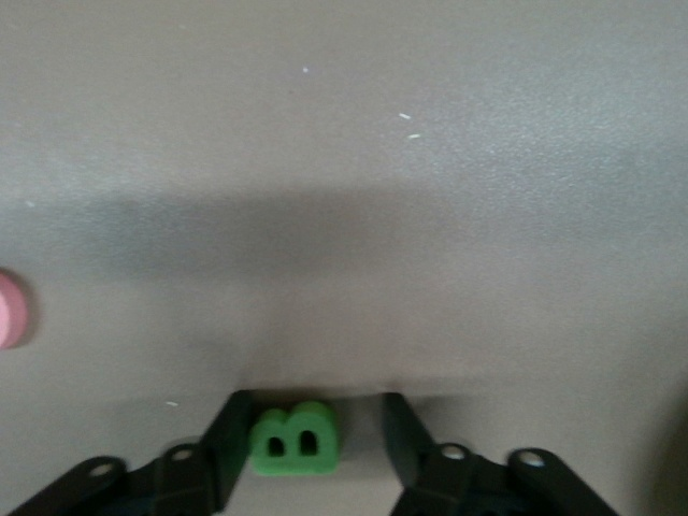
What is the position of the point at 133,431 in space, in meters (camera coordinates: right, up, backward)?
(-0.082, -0.066, -0.158)

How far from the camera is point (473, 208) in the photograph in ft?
0.458

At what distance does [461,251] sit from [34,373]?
0.166 meters

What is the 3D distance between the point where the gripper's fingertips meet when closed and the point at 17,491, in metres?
0.124

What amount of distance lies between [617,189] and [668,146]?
0.020 m

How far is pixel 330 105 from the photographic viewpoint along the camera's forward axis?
0.138 meters

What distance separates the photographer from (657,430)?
14.6 centimetres

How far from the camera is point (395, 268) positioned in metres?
0.144

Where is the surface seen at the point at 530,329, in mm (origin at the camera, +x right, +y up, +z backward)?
(64, -24, -144)

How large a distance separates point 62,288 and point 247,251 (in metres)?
0.072

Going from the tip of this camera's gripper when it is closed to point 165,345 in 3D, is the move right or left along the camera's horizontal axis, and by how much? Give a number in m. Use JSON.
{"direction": "left", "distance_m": 0.056}

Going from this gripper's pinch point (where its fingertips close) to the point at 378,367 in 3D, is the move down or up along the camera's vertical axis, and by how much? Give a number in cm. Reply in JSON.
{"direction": "up", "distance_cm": 2.1}

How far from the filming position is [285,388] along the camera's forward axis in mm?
152

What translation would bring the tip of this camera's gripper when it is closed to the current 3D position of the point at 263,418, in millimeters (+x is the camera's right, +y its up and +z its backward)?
(-18, 4, 18)

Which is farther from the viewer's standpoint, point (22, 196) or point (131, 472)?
point (22, 196)

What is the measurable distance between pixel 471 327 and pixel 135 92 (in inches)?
5.54

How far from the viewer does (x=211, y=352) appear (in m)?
0.152

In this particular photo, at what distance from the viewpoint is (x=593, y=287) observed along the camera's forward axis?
141 millimetres

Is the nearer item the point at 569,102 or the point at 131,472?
the point at 131,472

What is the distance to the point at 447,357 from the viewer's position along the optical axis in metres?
0.147

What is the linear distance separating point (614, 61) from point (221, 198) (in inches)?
5.33

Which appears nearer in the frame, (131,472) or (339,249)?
(131,472)

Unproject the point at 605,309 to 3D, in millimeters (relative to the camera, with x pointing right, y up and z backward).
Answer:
(89, -17, -142)

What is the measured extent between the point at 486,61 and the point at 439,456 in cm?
12.0

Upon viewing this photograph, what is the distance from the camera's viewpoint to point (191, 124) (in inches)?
5.55
